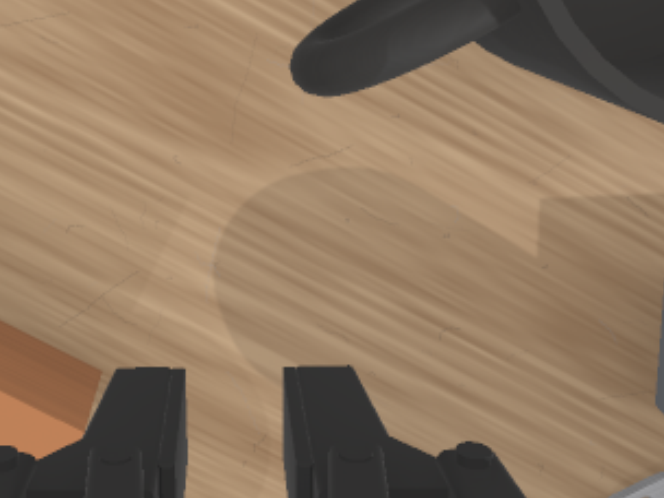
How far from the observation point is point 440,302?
23.5 cm

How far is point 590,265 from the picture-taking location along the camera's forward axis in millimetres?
236

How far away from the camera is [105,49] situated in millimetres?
206

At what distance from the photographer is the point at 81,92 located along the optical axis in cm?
20.8

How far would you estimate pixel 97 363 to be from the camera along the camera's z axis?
0.230 metres

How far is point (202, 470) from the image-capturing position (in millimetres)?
243

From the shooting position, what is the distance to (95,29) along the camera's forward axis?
204mm
